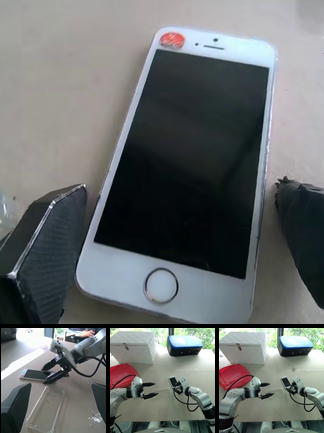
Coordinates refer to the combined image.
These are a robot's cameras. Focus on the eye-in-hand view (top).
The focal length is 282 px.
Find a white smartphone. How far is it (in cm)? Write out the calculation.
Location: (190, 171)
Edges: (113, 152), (264, 193)
Apparent size = sqrt((264 - 113)**2 + (193 - 152)**2) = 156 px
Actual size ~ 5.4 cm
Distance from the camera = focal length * actual size / apparent size = 282 * 5.4 / 156 = 9.8 cm
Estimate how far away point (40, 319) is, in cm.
6.3
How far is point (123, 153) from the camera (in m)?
0.100
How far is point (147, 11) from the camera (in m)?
0.141
